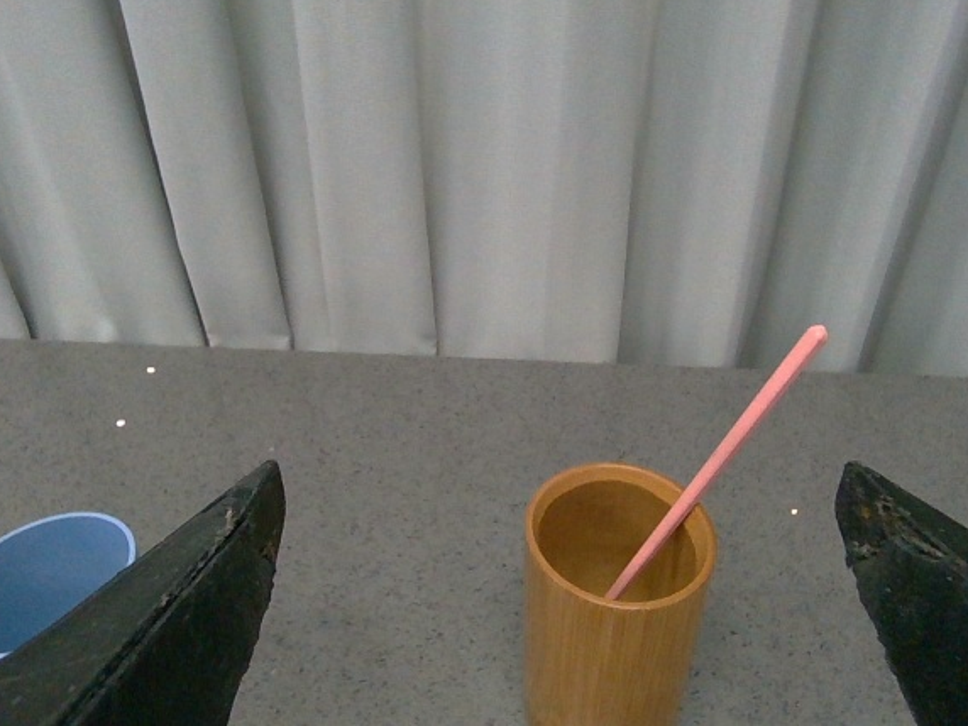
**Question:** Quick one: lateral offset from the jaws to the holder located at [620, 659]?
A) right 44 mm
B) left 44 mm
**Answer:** A)

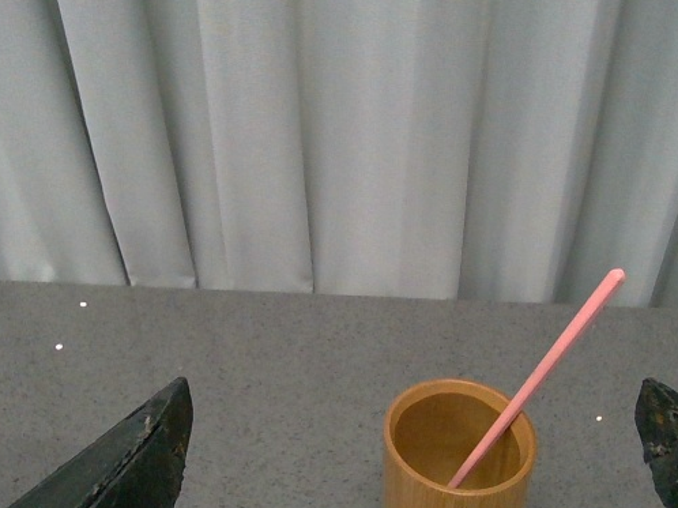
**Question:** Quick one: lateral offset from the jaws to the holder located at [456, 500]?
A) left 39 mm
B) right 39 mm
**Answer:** B)

